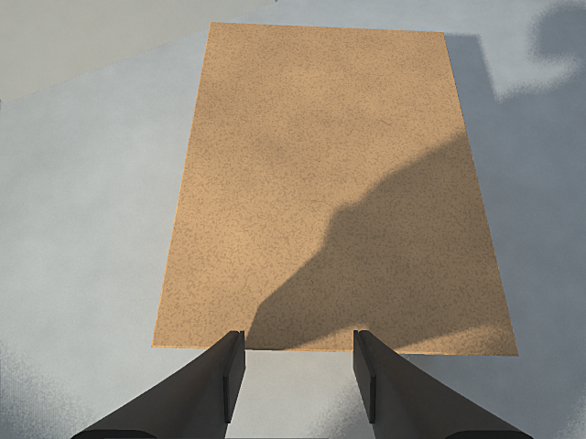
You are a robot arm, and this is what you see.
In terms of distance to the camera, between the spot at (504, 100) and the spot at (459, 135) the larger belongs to the spot at (504, 100).
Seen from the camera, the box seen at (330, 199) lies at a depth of 13.6 cm.
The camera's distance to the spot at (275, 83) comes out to 16.1 cm.
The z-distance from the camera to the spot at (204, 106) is 15.4 cm.
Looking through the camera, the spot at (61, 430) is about 15.8 cm away.
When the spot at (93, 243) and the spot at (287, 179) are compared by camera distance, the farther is the spot at (93, 243).
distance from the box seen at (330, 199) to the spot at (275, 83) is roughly 7.1 cm
